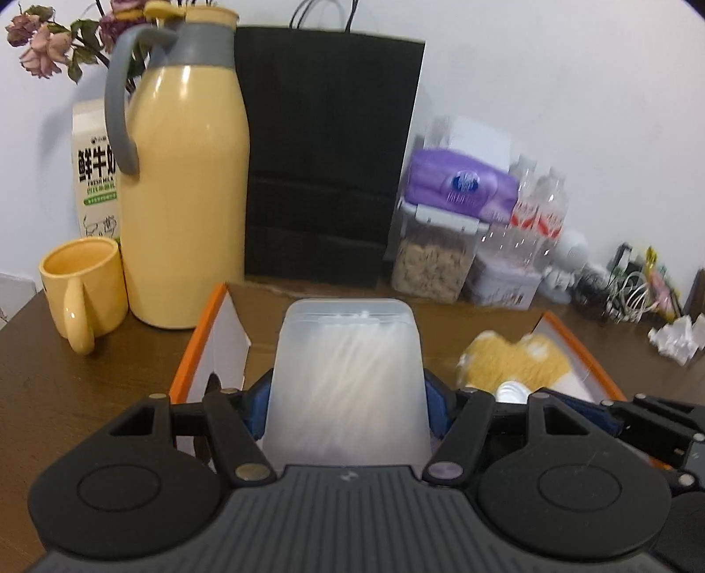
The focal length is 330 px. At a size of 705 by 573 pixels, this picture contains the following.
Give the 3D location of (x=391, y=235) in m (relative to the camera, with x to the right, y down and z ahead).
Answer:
(0.056, -0.081, 0.441)

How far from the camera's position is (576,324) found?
459 millimetres

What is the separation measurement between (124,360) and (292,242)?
24.9 centimetres

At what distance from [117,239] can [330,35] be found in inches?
14.37

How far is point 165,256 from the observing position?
262mm

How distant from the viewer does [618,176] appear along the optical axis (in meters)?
0.470

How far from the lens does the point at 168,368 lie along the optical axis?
0.835 feet

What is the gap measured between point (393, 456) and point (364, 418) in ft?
0.059

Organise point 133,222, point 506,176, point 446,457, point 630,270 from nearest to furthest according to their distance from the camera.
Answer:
point 446,457
point 133,222
point 506,176
point 630,270

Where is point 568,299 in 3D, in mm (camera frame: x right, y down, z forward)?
(419, 7, 534)

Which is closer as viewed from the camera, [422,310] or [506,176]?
[422,310]

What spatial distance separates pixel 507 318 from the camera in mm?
309

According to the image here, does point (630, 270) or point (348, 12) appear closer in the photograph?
point (348, 12)

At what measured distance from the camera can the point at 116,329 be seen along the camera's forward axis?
27.9cm

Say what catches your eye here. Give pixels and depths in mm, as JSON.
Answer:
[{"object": "translucent tub", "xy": [348, 375], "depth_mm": 123}, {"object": "box", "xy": [194, 348], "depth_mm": 184}]

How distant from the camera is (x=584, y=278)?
0.528 meters

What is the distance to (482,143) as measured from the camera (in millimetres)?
390

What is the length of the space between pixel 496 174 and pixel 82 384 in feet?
1.586
